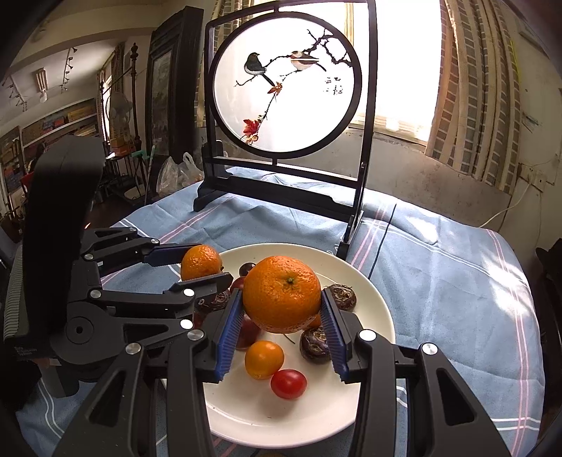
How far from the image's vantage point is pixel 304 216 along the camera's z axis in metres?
0.45

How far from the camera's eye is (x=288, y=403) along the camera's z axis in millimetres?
157

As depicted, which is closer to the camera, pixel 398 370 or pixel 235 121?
pixel 398 370

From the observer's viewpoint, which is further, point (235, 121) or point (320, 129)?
point (235, 121)

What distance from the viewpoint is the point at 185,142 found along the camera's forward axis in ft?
4.44

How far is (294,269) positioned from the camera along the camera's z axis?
0.373ft

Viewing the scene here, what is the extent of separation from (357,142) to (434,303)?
87.6 cm

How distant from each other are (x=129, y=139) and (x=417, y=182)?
100.28 inches

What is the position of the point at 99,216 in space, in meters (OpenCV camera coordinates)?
(-2.191, -0.279, 1.901)

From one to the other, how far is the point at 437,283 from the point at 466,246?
0.19m

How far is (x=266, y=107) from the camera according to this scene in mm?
345

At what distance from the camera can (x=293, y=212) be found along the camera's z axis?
18.07 inches

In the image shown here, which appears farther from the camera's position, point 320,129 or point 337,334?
point 320,129

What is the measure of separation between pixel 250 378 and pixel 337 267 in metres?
0.18

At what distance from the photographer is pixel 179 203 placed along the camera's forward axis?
1.589ft

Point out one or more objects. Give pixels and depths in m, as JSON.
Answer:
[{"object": "yellow-orange tomato", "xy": [264, 359], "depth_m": 0.169}, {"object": "blue tablecloth", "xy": [439, 281], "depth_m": 0.285}, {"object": "round bird screen", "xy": [286, 88], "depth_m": 0.311}]

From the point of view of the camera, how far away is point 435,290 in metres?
0.27

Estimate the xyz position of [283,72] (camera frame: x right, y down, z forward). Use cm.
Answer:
(0.2, -28.9, 29.5)
